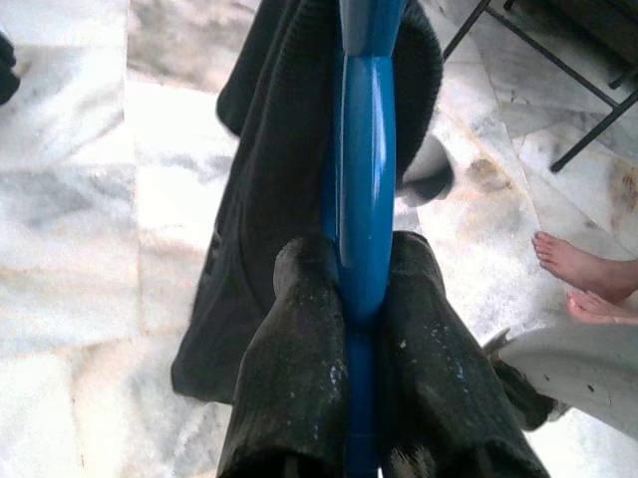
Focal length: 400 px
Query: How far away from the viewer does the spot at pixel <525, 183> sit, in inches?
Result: around 39.6 in
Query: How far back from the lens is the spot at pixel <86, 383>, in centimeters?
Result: around 66.3 cm
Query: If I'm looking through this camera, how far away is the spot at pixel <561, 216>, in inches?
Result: around 39.3 in
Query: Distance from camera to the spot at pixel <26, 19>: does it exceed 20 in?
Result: yes
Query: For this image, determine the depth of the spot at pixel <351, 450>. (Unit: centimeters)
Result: around 6.7 cm
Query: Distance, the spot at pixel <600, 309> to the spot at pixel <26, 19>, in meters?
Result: around 1.407 m
